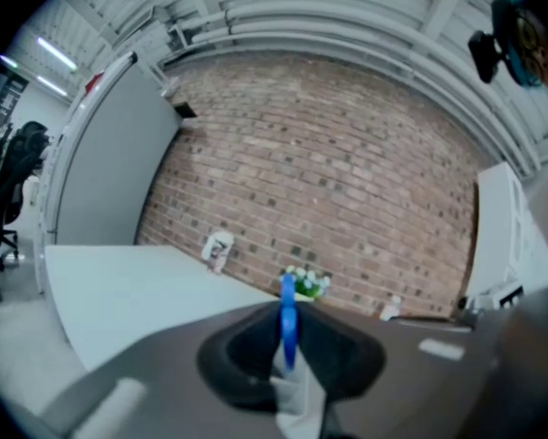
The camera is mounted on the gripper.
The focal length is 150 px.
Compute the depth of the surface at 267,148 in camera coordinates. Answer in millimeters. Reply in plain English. From the viewpoint of this photo, the surface at 267,148 is 727 millimeters away.
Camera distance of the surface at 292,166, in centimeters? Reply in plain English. The range from the camera to the surface at 292,166 is 69.2 centimeters.
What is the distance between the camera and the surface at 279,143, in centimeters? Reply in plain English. In camera coordinates, the surface at 279,143 has a depth of 72.1 centimeters.
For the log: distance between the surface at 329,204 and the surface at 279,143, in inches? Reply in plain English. The distance of the surface at 329,204 from the surface at 279,143 is about 16.0 inches.
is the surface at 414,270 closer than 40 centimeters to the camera Nope
